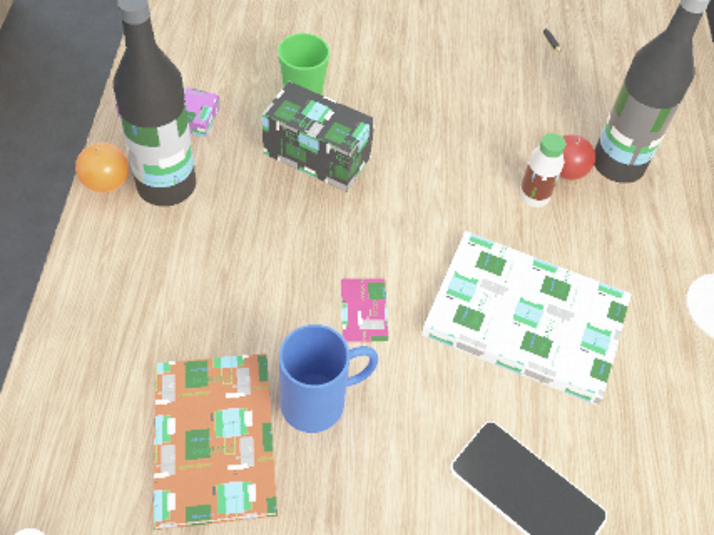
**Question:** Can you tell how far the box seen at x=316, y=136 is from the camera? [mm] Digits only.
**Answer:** 1100

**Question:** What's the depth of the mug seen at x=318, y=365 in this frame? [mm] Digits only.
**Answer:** 992

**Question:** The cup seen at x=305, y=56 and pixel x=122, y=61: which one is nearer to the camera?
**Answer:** pixel x=122, y=61

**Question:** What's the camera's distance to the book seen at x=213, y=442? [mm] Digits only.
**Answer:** 953

